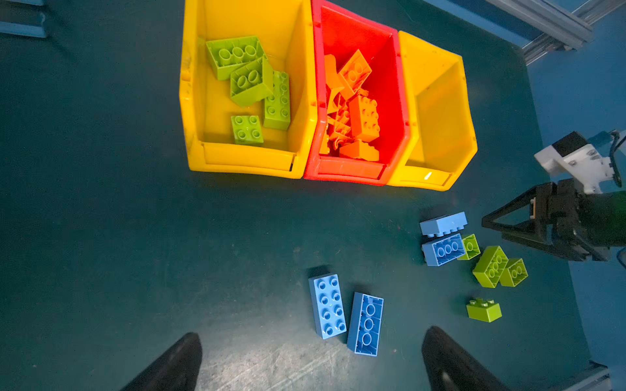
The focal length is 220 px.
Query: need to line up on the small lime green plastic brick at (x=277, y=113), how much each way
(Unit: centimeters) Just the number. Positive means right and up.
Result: [-3.6, 6.7]
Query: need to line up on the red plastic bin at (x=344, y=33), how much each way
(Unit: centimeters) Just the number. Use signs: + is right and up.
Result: [4.6, 14.8]
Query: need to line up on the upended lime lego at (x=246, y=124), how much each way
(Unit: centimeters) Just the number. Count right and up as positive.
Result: [-7.0, 5.7]
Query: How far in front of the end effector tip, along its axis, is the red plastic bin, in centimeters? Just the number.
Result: 26.7
